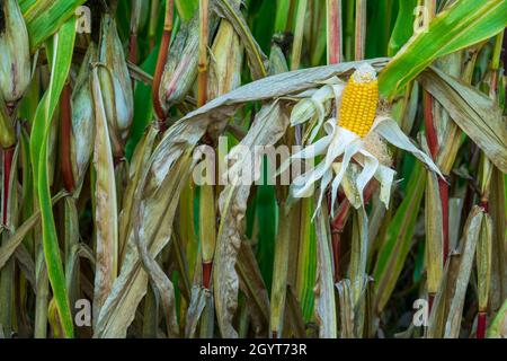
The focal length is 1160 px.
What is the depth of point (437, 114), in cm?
169.1
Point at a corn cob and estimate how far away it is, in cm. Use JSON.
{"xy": [359, 102], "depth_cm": 154.8}
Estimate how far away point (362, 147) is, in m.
1.567
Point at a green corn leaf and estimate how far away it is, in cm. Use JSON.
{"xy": [39, 165], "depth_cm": 161.5}
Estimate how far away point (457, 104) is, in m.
1.660
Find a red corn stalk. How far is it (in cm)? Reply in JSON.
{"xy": [67, 139], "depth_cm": 170.3}
